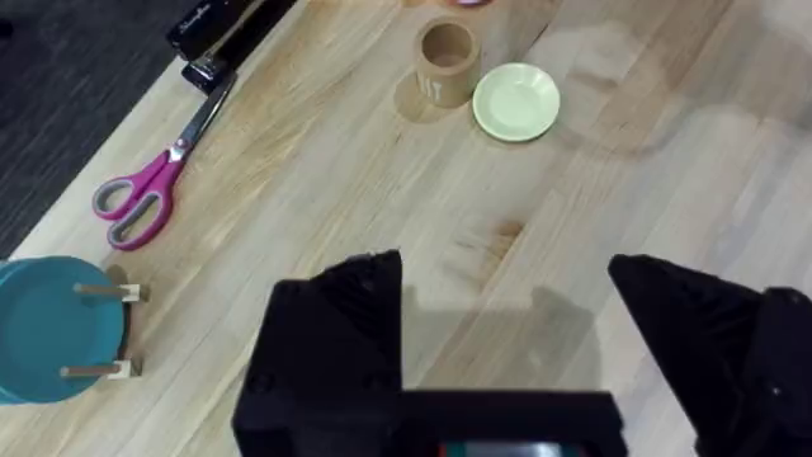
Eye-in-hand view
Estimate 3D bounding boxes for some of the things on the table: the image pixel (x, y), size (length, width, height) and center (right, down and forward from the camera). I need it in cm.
brown cardboard tube: [447, 51], [6.1, 5.6, 5.5], [3.9, -14.9, 42.9] cm

